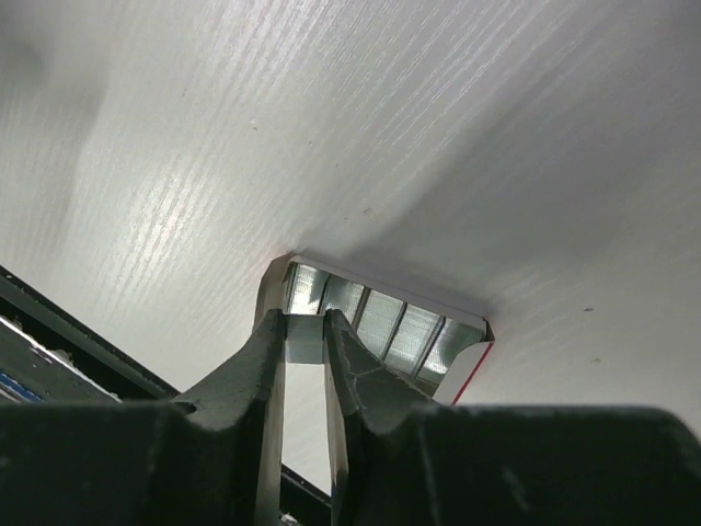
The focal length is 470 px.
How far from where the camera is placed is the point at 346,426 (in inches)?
2.58

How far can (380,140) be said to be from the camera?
5.14 inches

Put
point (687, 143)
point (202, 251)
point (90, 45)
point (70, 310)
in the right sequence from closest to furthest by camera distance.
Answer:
point (687, 143)
point (90, 45)
point (202, 251)
point (70, 310)

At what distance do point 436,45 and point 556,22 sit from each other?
2.5cm

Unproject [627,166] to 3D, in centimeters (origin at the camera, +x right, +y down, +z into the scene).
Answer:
(6.6, -2.3, 11.9)

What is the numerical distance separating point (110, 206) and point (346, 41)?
11.0 cm

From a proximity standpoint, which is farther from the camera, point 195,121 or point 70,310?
point 70,310

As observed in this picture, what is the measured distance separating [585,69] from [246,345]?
0.321 feet

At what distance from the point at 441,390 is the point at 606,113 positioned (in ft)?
0.341

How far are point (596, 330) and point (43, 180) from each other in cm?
20.1

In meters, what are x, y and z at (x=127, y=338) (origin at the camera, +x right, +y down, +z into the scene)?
(-0.107, 0.036, 0.218)

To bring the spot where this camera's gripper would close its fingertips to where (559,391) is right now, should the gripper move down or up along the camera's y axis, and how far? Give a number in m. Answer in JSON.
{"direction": "down", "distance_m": 0.026}

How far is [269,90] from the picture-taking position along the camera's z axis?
13.0 centimetres

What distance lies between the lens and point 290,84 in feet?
0.418

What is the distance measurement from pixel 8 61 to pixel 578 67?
0.169 metres

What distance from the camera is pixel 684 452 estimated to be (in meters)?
0.034

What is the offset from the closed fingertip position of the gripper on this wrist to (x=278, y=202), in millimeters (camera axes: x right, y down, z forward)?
(-9, -37, 2)

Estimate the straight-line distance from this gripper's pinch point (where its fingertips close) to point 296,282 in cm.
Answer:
1.9

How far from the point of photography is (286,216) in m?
0.153

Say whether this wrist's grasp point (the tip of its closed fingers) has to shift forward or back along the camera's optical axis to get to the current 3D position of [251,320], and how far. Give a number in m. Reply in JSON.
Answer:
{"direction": "forward", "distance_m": 0.038}

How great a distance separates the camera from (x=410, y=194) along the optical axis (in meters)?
0.138

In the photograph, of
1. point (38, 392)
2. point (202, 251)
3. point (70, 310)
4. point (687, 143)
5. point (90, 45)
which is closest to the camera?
point (687, 143)

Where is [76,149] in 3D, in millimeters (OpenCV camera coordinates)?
(-98, -40, 160)

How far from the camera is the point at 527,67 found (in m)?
0.112

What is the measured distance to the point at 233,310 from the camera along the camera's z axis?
18.7 cm

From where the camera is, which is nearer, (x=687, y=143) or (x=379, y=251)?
(x=687, y=143)

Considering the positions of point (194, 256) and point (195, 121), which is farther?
point (194, 256)
